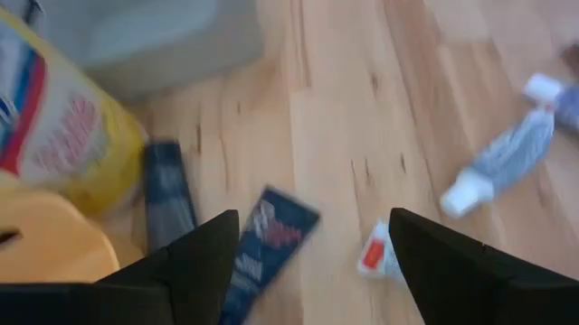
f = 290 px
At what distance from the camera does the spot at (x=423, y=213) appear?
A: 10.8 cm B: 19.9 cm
B
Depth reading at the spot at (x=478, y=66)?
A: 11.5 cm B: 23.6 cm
B
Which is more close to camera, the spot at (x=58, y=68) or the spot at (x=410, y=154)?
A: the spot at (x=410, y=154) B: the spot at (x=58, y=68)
B
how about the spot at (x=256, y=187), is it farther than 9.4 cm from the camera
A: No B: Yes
B
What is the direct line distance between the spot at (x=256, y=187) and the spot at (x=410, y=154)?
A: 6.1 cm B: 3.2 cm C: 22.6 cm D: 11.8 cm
D
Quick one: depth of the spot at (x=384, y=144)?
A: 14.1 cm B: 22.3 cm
B
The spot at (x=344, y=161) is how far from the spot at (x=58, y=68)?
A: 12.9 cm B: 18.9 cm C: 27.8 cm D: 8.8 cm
B
